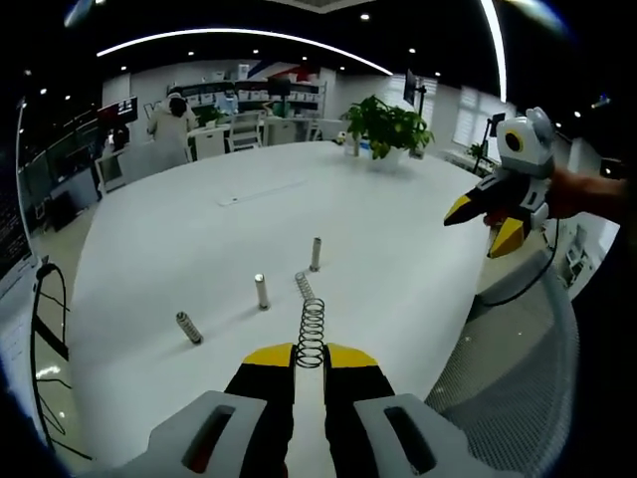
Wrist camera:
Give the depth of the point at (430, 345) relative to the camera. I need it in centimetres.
Roughly 23.7 cm.

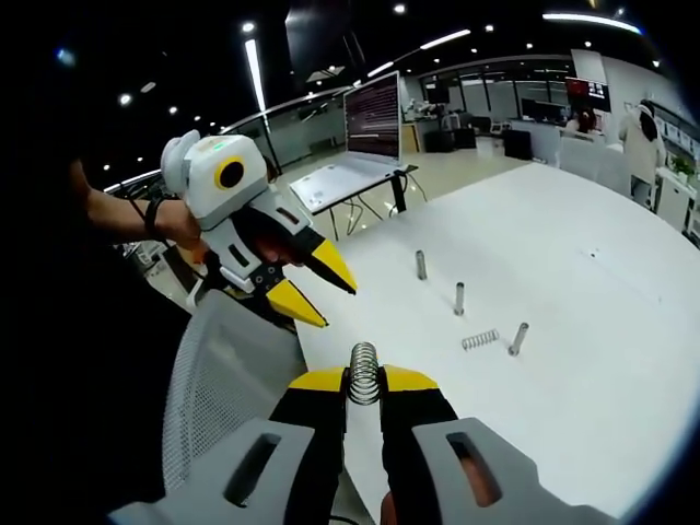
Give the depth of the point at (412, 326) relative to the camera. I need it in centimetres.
Roughly 33.5 cm.

